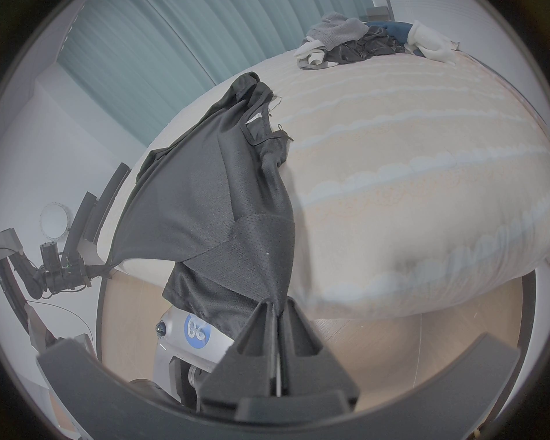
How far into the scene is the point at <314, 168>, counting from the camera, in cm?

13.0 centimetres.

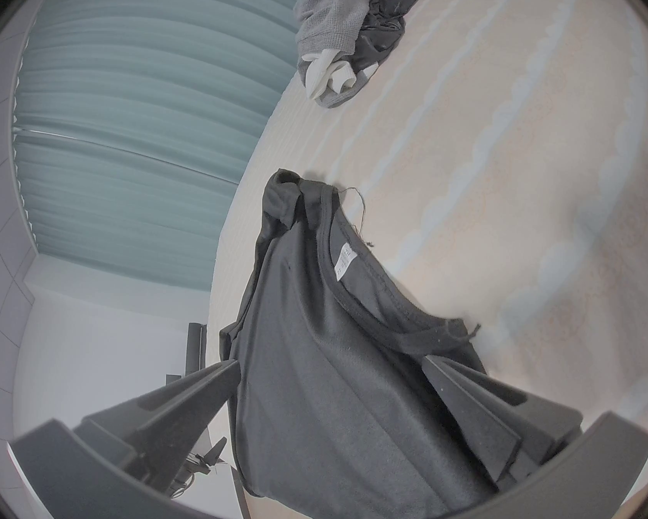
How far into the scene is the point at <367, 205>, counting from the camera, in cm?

17.5 centimetres.

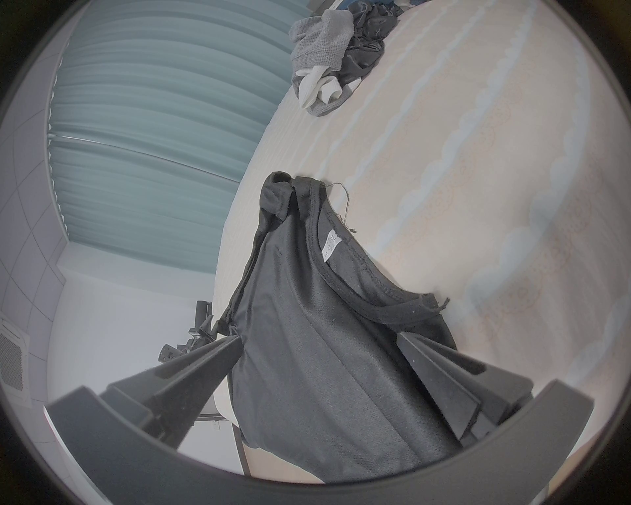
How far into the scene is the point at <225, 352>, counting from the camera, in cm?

7.3 centimetres.

